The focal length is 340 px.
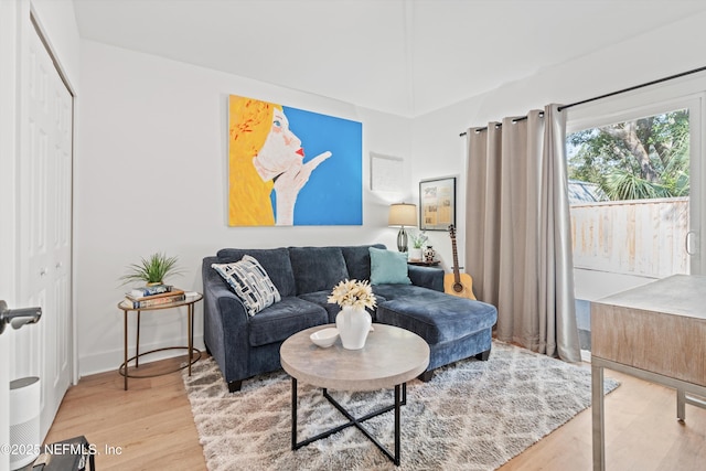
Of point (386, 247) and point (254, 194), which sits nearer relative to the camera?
point (254, 194)

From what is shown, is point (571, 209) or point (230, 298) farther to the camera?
point (571, 209)

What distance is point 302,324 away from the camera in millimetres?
2525

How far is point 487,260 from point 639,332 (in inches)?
96.6

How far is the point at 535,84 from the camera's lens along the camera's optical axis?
10.6ft

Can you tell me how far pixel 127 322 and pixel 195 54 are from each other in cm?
224

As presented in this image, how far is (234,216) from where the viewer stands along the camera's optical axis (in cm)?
321

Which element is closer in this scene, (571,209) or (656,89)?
(656,89)

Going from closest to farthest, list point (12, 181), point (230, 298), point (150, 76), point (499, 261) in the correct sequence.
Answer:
1. point (12, 181)
2. point (230, 298)
3. point (150, 76)
4. point (499, 261)

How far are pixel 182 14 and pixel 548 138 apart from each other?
3061mm

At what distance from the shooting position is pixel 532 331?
3.02 m

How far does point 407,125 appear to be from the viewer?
4.50 metres

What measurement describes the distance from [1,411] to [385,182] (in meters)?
3.94

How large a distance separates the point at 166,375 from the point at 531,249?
3186 mm

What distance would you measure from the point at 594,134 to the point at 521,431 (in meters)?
2.56

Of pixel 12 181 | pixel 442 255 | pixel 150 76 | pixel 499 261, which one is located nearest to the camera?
pixel 12 181

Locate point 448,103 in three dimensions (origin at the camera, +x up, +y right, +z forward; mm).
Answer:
(1548, 1116, 3980)

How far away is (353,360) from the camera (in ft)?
5.48

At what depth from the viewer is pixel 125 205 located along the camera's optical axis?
272 centimetres

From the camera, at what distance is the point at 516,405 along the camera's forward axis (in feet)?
6.79

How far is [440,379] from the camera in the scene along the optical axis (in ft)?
7.89

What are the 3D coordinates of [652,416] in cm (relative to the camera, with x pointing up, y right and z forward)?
(-104, 172, 196)

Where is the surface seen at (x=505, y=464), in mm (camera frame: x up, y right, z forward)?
(-1067, 710, 1582)
